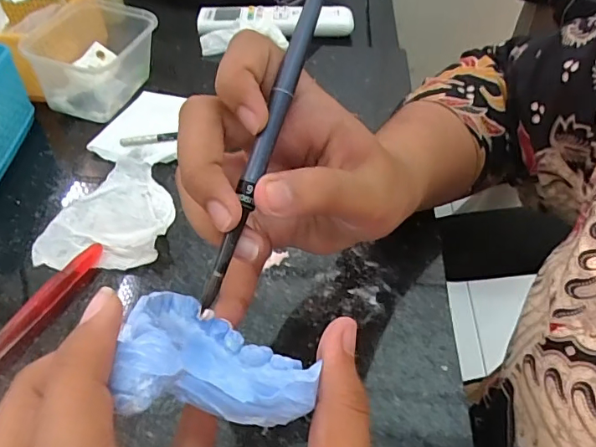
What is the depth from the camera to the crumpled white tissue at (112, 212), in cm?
33.2
